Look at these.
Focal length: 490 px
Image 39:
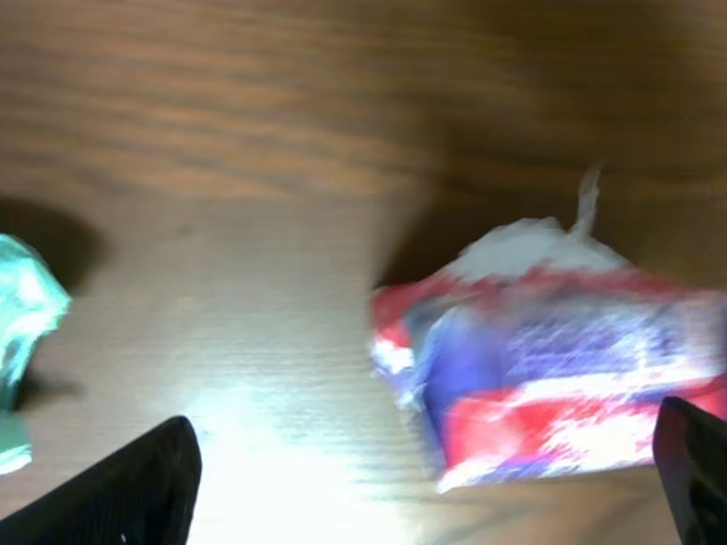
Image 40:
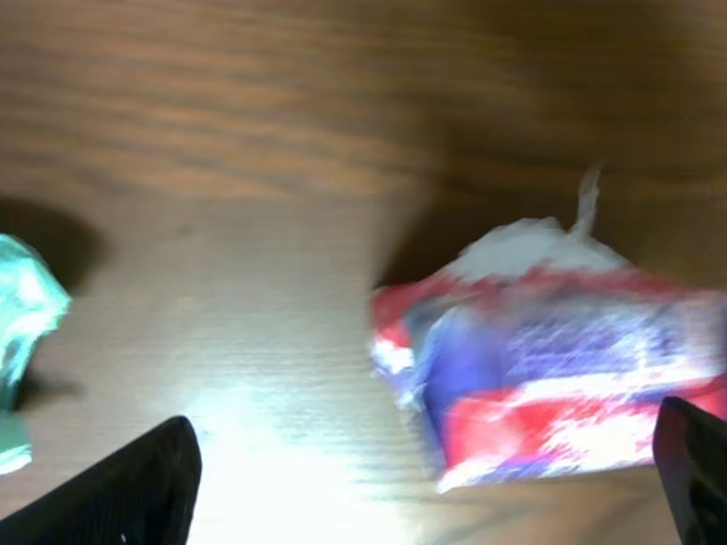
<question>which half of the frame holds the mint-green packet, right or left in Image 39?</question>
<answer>Left.</answer>
